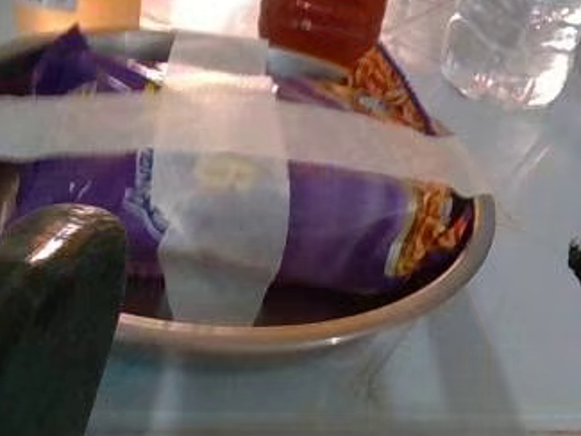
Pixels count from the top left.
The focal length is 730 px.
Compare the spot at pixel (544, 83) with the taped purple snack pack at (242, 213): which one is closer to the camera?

Pretty sure it's the taped purple snack pack at (242, 213).

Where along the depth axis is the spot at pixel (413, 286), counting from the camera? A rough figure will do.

Roughly 7in from the viewpoint.

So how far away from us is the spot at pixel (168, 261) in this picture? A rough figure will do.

Estimated at 7in.

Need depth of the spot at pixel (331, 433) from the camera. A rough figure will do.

The depth is 7in.

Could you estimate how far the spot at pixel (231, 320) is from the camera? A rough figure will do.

Roughly 7in.

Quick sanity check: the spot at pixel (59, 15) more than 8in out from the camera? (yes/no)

yes

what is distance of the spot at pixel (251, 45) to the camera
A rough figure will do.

About 10in.

